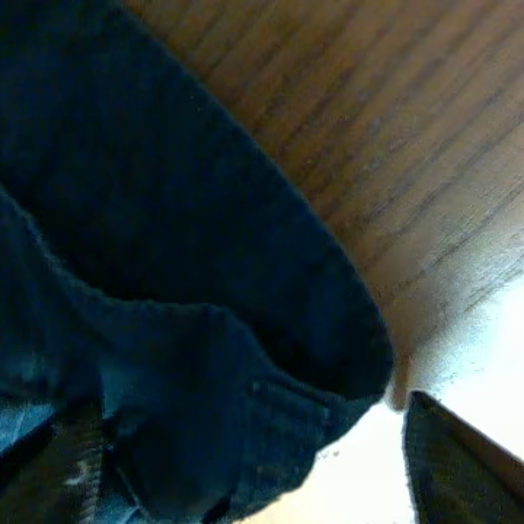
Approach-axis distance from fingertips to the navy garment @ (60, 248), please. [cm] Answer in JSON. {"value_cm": 1.3}
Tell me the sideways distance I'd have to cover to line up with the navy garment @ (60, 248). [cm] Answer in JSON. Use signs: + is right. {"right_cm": -3.7}
